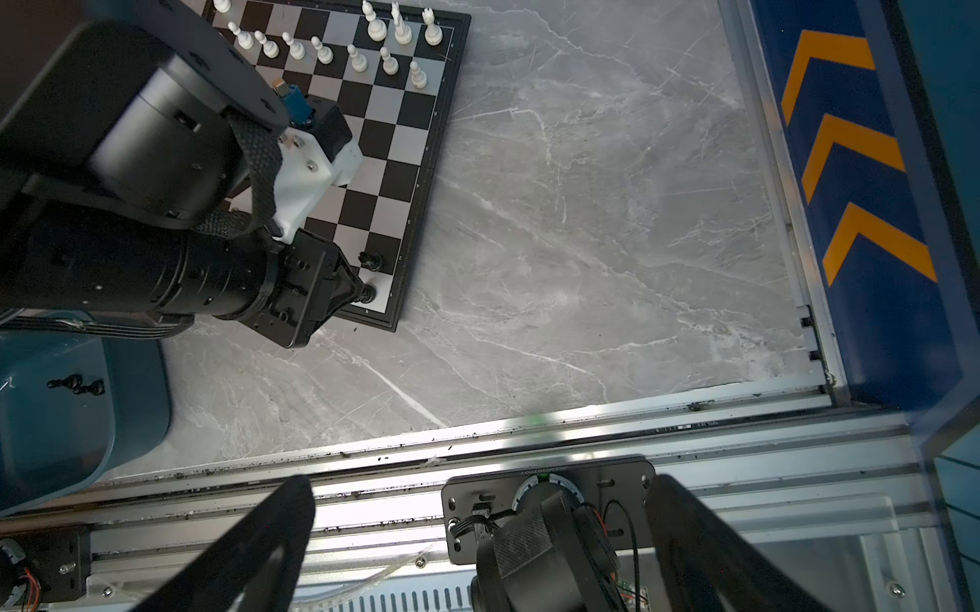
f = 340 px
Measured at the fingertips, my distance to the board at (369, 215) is 31 cm.
